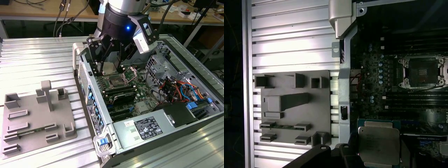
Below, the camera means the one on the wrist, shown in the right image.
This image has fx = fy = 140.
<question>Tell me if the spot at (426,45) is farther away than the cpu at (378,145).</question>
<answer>Yes.</answer>
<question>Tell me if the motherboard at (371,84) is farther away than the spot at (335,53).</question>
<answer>Yes.</answer>
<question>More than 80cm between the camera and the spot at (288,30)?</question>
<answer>No.</answer>
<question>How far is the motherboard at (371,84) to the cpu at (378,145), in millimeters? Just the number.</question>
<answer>197</answer>
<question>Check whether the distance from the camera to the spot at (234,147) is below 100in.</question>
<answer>Yes.</answer>
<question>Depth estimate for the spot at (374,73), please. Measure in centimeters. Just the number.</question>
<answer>33.2</answer>
